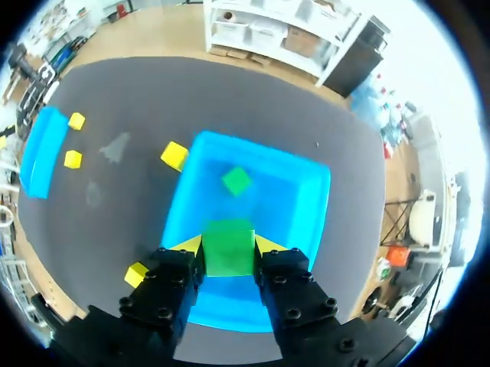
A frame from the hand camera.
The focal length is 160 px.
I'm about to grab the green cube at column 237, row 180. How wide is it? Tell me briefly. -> It's about 0.029 meters across.
